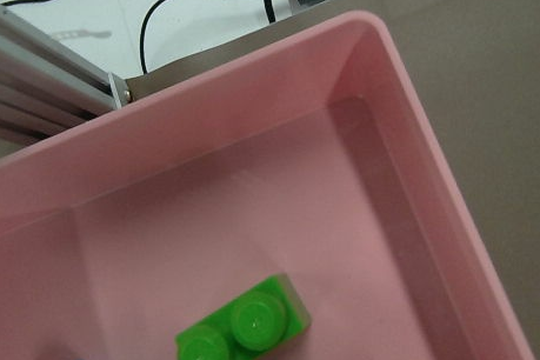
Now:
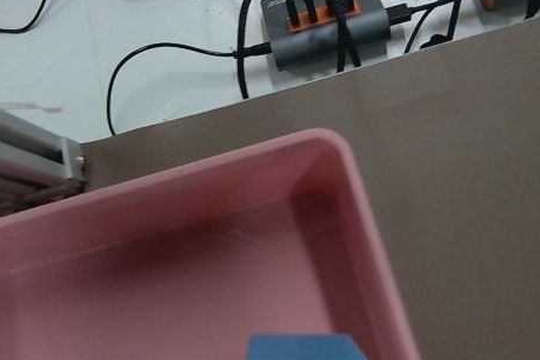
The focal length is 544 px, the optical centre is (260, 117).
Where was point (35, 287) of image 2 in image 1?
[98, 215]
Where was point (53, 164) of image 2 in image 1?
[104, 94]
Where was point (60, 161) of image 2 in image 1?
[110, 94]
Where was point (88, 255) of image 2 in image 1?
[144, 181]
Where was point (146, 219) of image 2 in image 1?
[196, 133]
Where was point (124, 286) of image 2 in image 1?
[180, 204]
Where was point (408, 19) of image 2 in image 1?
out of view
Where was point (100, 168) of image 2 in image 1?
hidden
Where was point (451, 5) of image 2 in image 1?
out of view
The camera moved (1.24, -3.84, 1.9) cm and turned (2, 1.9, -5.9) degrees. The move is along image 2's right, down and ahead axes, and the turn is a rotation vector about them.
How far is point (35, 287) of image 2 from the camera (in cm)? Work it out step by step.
Same point in image 1: (98, 215)
Lens distortion: small
Corrected for the turn = (98, 215) rotated by (-2, -1.9, 5.9) degrees = (67, 217)
Shift in y = 217 - 287 = -70 px
Pixels from centre = 217 - 117 = 100 px
Depth = (focal length · move down - pixels from centre · move ahead) / shift = (544 · (-3.84) - 100 · 1.9) / (-70) = (-2088.96 - 190) / (-70) = -2278.96 / (-70) = 32.6 cm
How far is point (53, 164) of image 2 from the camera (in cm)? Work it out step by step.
Same point in image 1: (104, 94)
Lens distortion: small
Corrected for the turn = (104, 94) rotated by (-2, -1.9, 5.9) degrees = (87, 96)
Shift in y = 96 - 164 = -68 px
Pixels from centre = 96 - 117 = -21 px
Depth = (focal length · move down - pixels from centre · move ahead) / shift = (544 · (-3.84) - (-21) · 1.9) / (-68) = (-2088.96 - (-39.9)) / (-68) = -2049.06 / (-68) = 30.1 cm
